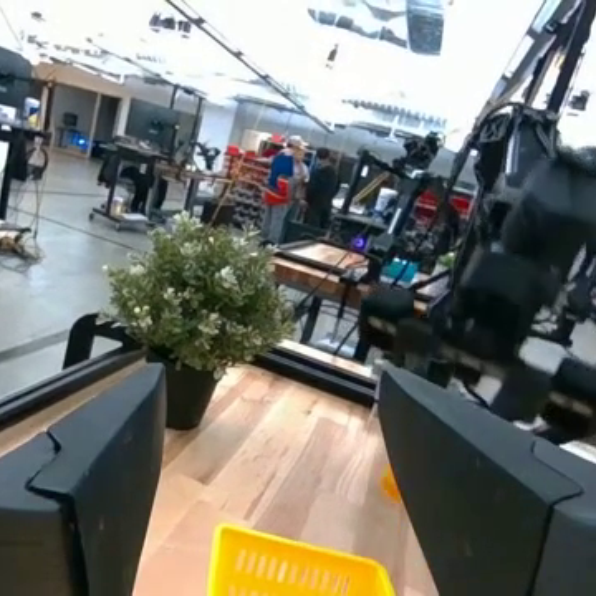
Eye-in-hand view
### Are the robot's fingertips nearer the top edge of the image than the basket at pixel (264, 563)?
yes

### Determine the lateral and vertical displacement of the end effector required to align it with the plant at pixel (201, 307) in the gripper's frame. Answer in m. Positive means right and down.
[-0.04, 0.12]

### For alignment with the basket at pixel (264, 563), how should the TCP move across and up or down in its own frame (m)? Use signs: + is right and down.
[0.01, 0.22]

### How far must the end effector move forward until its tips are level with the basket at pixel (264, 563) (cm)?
17

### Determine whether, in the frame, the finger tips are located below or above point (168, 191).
below

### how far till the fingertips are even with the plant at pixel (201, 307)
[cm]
37

